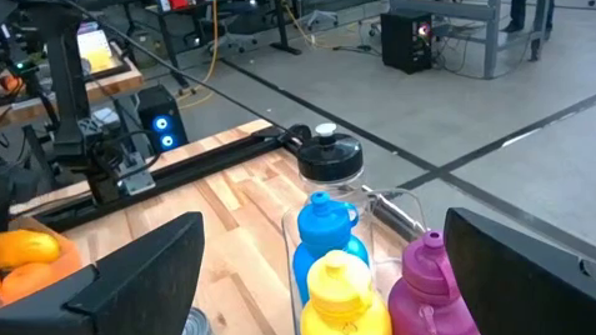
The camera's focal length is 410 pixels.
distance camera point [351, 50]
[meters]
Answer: 4.491 m
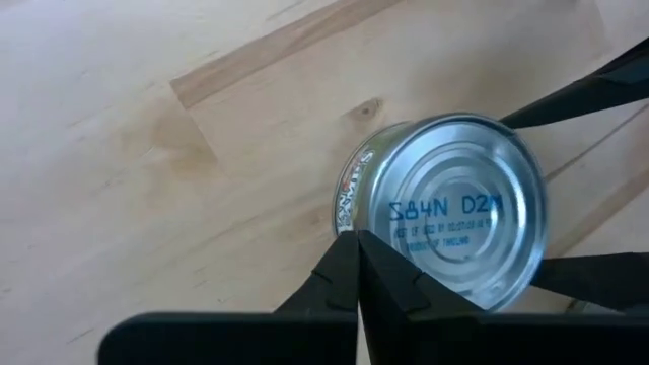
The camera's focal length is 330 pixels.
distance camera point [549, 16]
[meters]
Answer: 0.174 m
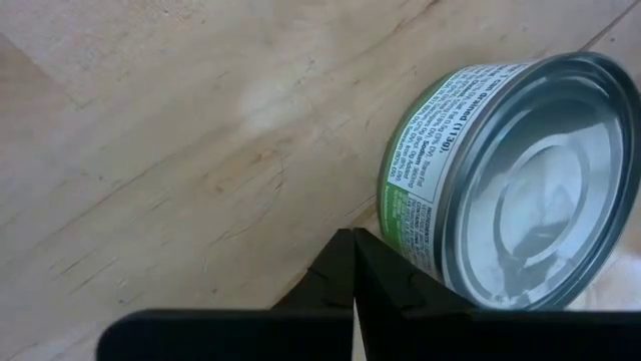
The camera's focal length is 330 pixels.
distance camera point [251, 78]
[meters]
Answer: 0.077 m
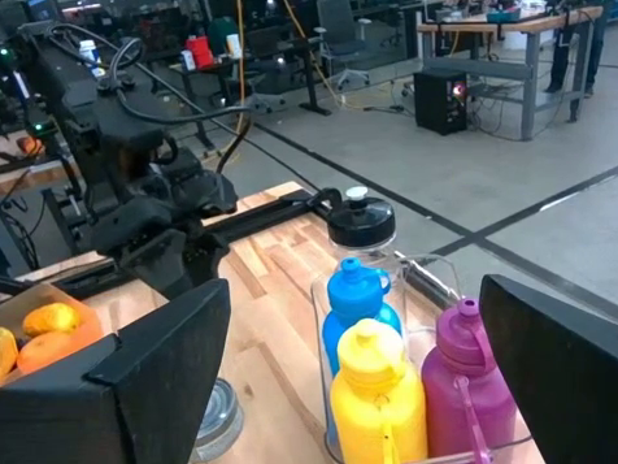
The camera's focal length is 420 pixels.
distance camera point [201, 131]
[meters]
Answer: 3.788 m
